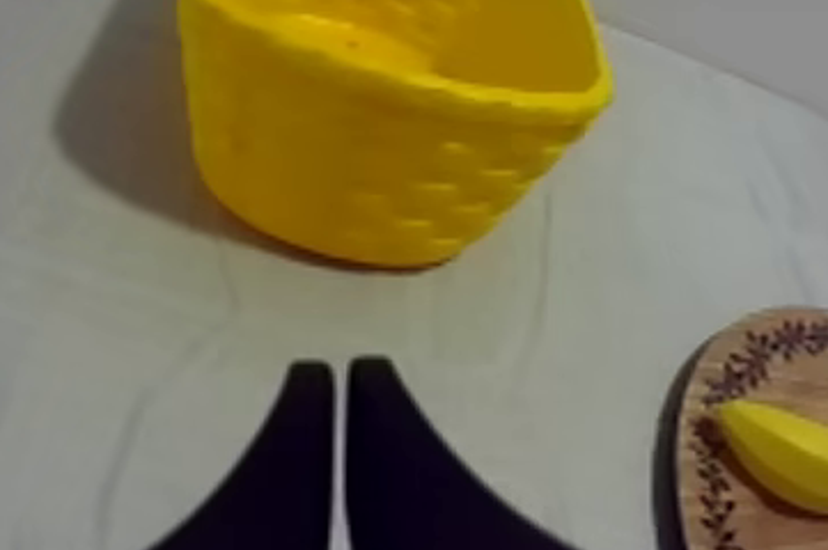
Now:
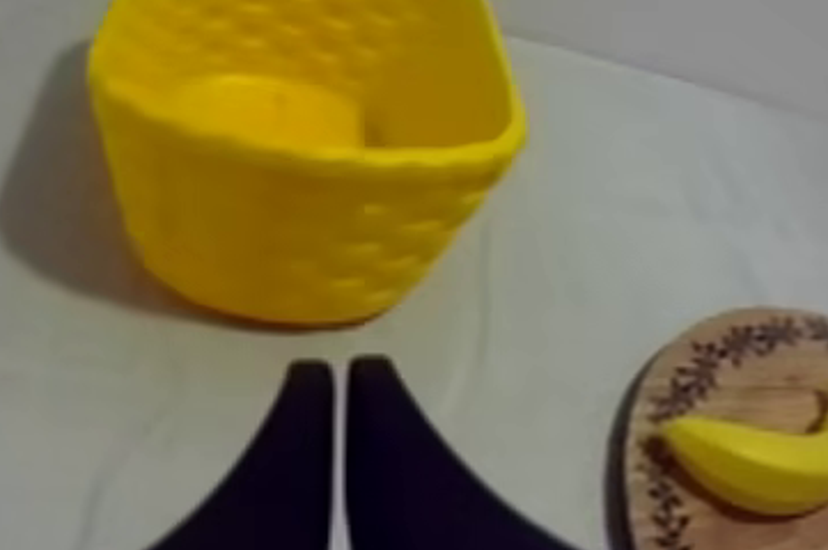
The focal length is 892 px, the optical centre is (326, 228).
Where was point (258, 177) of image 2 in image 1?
[343, 97]
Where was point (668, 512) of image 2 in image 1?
[715, 494]
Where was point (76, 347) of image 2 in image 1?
[128, 261]
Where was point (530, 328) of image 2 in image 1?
[588, 298]
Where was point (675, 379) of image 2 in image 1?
[729, 364]
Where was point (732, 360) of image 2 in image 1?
[784, 355]
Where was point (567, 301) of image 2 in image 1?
[625, 276]
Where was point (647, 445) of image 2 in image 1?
[699, 426]
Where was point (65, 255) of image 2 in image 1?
[123, 170]
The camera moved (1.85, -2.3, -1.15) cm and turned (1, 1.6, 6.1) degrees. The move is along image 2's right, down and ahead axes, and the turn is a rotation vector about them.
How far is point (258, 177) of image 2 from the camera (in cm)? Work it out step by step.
In image 1: (343, 97)
Lens distortion: small
Corrected for the turn = (343, 97) rotated by (-1, -1.6, -6.1) degrees = (305, 113)
Disparity in y = 113 - 177 = -64 px
Pixels from centre = 113 - 228 = -115 px
Depth = (focal length * move down - pixels from centre * move ahead) / disparity = (892 * (-2.3) - (-115) * (-1.15)) / (-64) = (-2051.6 - 132.25) / (-64) = -2183.85 / (-64) = 34.1 cm
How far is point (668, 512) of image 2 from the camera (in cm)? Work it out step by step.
In image 1: (715, 494)
Lens distortion: too large to triangulate
Depth by eye ≈ 36.7 cm
